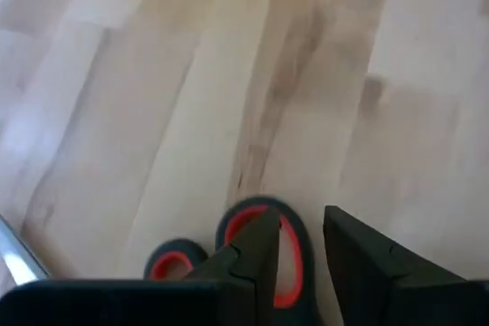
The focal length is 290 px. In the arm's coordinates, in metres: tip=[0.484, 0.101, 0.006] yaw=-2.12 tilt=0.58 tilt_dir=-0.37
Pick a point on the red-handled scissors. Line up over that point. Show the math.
Red-handled scissors: at (298, 246)
Going straight down, the gripper lands at: (304, 218)
Error right in the picture: about -0.002 m
Error up in the picture: about -0.012 m
Picture right, in the arm's axes = (cos(yaw), sin(yaw)) = (cos(-2.12), sin(-2.12)) = (-0.522, -0.853)
Picture up, in the arm's axes = (-sin(yaw), cos(yaw)) = (0.853, -0.522)
Move = error right * picture right + error up * picture up = -0.002 * (-0.522, -0.853) + (-0.012) * (0.853, -0.522) = (-0.009, 0.008) m
Target = tip + move = (0.484, 0.101) + (-0.009, 0.008) = (0.475, 0.109) m
Distance to move = sqrt((-0.009)^2 + 0.008^2) = 0.012 m
Lined up already (within 0.02 m)? 0.012 < 0.02, so yes
